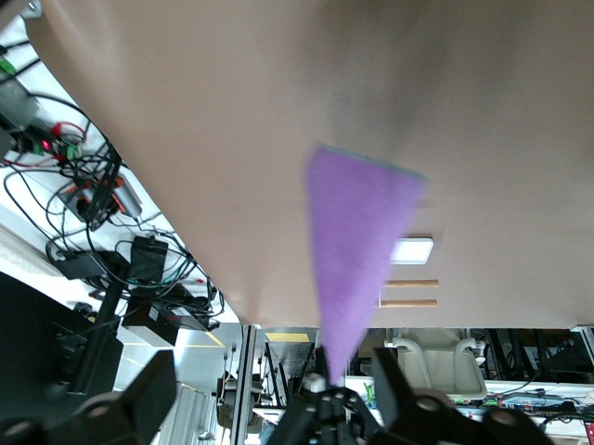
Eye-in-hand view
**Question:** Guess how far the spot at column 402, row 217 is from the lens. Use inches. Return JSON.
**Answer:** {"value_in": 14}

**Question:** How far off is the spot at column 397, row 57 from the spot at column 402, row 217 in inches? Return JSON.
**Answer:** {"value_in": 9}

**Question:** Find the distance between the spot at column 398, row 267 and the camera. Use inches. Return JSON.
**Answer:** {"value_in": 36}

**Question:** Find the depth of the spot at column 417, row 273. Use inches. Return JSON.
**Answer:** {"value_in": 37}

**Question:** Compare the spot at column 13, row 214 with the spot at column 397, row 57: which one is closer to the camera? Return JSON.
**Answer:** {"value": "spot at column 397, row 57"}

